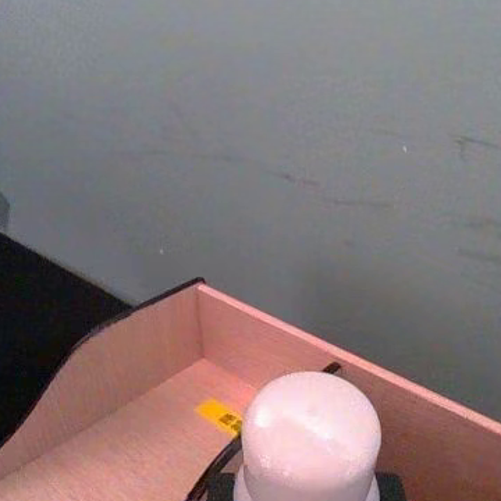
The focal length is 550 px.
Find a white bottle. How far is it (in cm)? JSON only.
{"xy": [305, 494], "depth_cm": 12.9}
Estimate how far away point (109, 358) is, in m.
0.298
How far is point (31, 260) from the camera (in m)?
0.665
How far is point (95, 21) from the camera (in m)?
0.425
